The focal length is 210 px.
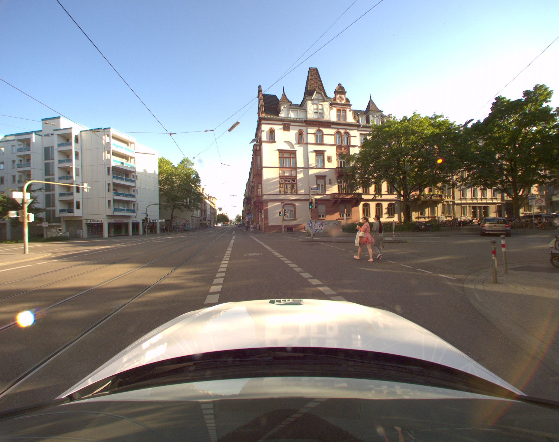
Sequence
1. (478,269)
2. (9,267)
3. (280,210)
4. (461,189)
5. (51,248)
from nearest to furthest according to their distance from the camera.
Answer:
(478,269) < (9,267) < (51,248) < (280,210) < (461,189)

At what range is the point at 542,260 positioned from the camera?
7.41m

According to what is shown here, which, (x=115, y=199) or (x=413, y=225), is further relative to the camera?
(x=115, y=199)

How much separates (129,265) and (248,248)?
5.89 metres

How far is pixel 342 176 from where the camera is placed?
33.6 m

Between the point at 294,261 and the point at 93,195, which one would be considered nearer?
the point at 294,261

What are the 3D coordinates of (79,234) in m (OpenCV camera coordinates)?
(-34.87, 2.56, 35.75)

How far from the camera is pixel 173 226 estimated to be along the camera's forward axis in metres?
60.5

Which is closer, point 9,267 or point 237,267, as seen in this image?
point 237,267

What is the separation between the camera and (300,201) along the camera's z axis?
3206 cm

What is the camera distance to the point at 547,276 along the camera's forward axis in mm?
5273

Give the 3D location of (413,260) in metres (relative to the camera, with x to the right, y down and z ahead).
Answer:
(4.96, 1.51, 7.96)

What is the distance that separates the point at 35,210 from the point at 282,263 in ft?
152

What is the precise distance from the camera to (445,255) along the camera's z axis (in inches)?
346

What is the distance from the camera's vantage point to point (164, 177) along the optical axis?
48.7 meters

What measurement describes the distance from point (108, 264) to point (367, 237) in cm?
1069

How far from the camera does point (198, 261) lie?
877 centimetres

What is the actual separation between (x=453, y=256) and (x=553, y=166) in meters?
35.3

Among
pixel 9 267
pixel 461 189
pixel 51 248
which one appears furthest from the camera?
pixel 461 189

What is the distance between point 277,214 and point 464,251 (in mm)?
23534

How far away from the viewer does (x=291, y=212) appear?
1274 inches

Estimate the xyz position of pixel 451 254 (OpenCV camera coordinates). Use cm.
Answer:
(723, 147, 900)

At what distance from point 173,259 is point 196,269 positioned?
3281 mm
